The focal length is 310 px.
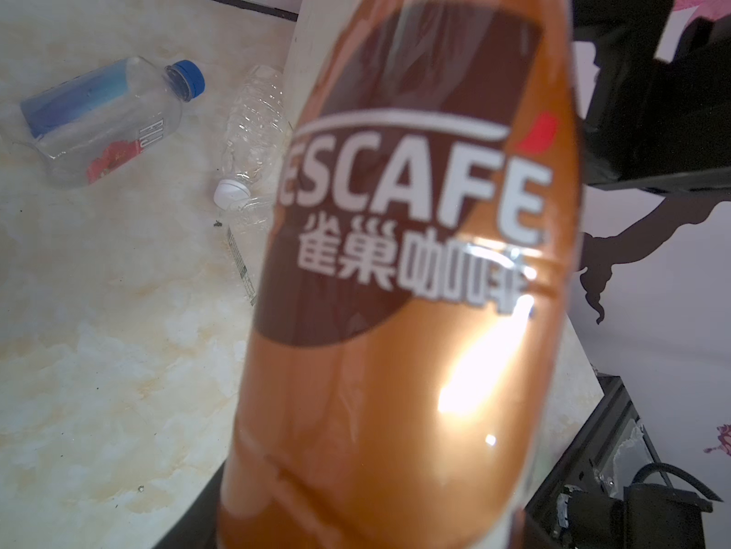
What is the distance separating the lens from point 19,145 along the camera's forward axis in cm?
22.7

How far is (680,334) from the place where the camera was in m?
0.561

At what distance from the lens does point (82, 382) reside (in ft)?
0.696

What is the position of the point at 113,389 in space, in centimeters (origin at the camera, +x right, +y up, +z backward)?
(-18.9, -8.0, -22.1)

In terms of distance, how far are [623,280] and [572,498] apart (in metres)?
0.383

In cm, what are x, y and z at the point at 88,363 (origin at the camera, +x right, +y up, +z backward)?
(-20.5, -6.1, -21.7)

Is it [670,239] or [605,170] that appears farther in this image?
[670,239]

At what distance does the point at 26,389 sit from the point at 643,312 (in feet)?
2.737

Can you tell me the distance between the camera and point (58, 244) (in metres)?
0.225

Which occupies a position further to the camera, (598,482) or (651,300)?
(651,300)

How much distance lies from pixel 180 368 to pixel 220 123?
247 mm

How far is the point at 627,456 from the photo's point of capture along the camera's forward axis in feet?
1.842

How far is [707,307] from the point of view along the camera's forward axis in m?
0.528

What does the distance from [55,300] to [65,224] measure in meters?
0.058

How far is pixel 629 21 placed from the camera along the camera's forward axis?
0.119 meters

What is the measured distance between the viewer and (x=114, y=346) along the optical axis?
228 mm

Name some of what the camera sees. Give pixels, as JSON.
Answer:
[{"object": "brown bottle", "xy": [405, 332]}]

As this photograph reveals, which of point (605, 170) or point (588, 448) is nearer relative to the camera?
point (605, 170)
